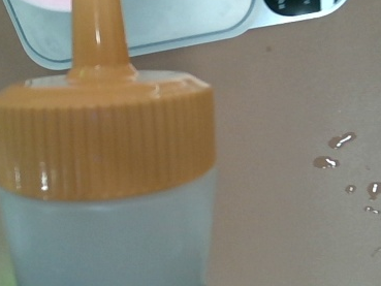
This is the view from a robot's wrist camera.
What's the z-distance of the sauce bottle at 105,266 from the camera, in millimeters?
around 77 millimeters
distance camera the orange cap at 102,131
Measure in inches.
around 2.8 inches
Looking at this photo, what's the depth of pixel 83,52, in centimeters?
around 10.0 centimeters
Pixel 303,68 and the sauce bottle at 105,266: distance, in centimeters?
around 23.7 centimeters
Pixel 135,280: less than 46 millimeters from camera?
no
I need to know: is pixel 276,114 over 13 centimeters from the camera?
yes
